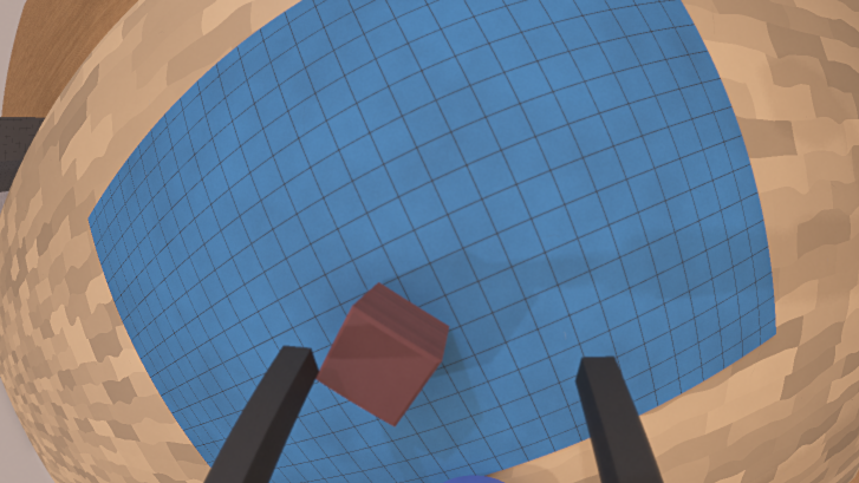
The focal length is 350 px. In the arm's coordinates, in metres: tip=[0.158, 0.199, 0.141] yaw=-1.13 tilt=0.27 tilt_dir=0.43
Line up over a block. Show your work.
Block: at (384, 353)
Where the gripper would land: (451, 320)
Error right in the picture: about -0.020 m
Error up in the picture: about 0.000 m
Picture right, in the arm's axes = (cos(yaw), sin(yaw)) = (cos(-1.13), sin(-1.13)) = (0.427, -0.904)
Picture up, in the arm's axes = (-sin(yaw), cos(yaw)) = (0.904, 0.427)
Move = error right * picture right + error up * picture up = -0.020 * (0.427, -0.904) + 0.000 * (0.904, 0.427) = (-0.009, 0.018) m
Target = tip + move = (0.158, 0.199) + (-0.009, 0.018) = (0.149, 0.217) m
Length of the move = sqrt((-0.009)^2 + 0.018^2) = 0.02012 m
Lined up to begin with (within 0.02 m)? 0.02012 >= 0.02, so no
